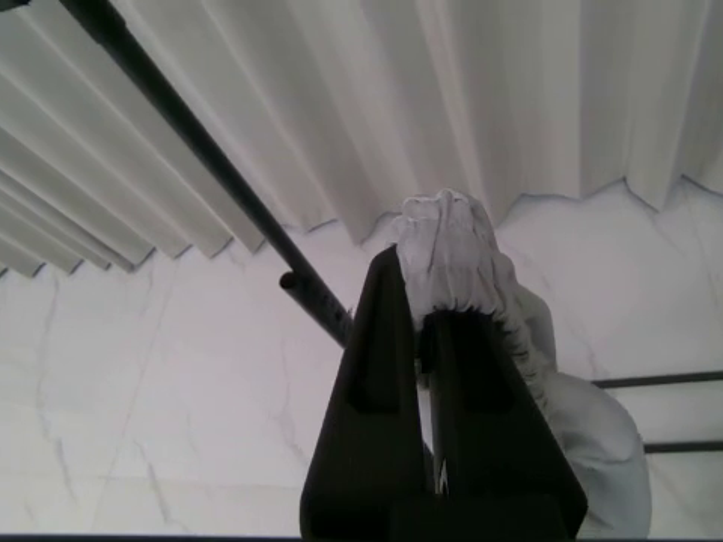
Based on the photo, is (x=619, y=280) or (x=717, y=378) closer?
(x=717, y=378)

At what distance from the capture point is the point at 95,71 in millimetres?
1123

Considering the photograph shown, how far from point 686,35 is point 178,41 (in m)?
1.00

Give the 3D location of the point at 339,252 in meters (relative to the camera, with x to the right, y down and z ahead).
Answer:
(-0.066, -0.058, 1.533)

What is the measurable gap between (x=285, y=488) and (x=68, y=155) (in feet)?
3.54

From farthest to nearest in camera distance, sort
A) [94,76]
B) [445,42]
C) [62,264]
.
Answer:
[62,264], [94,76], [445,42]

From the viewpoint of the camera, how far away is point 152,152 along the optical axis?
1.32 meters

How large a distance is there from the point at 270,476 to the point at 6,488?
0.89 metres

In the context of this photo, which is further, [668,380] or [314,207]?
[314,207]

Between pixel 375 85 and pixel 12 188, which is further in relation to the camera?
pixel 12 188

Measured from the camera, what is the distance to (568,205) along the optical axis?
4.434 feet

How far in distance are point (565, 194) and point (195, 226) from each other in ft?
3.71

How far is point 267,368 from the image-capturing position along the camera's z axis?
1.41 meters

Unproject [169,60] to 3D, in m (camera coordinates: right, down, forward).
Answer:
(-0.420, -0.461, 1.073)

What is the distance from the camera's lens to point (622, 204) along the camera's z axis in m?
1.30

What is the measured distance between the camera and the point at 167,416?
1443 millimetres

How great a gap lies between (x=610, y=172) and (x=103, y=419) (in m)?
1.65

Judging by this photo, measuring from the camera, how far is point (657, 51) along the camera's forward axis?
3.131 ft

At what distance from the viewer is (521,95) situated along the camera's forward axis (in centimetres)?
111.0

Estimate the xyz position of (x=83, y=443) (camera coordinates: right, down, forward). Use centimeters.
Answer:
(-85.2, 53.0, 149.7)

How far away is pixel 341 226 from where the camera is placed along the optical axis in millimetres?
1576

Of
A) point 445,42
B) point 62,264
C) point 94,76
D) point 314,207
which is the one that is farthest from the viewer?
point 62,264

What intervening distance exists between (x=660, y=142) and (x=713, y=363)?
0.51 m
